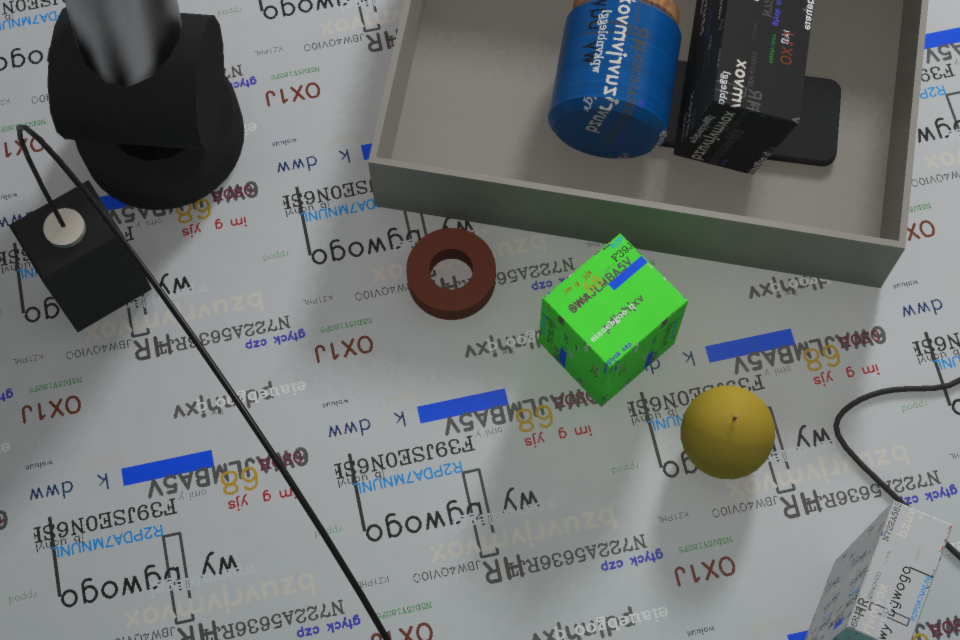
| point-to-point distance the jar near column 616, row 76–the box near column 610, row 319 (metres) | 0.183 |
| pixel column 792, row 126 depth estimate (metres) | 1.136 |
| the box near column 610, row 319 camera range (metres) | 1.086 |
| depth to pixel column 692, row 247 (metres) | 1.179 |
| pixel column 161, row 219 z-depth (metres) | 1.208 |
